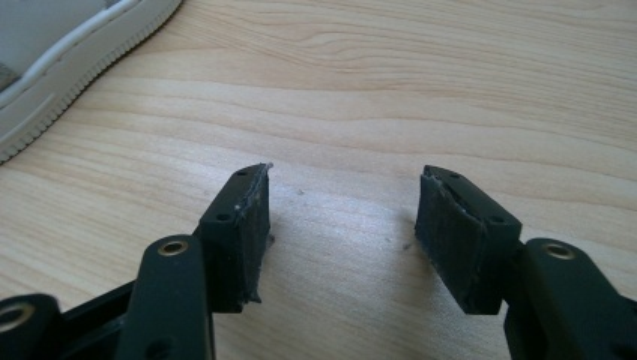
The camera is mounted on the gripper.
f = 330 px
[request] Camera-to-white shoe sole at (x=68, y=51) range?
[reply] 0.125 m
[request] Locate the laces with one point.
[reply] I can't find the laces in this picture.
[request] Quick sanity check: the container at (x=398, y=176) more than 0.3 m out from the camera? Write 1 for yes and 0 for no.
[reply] No container in view, so I can't say.
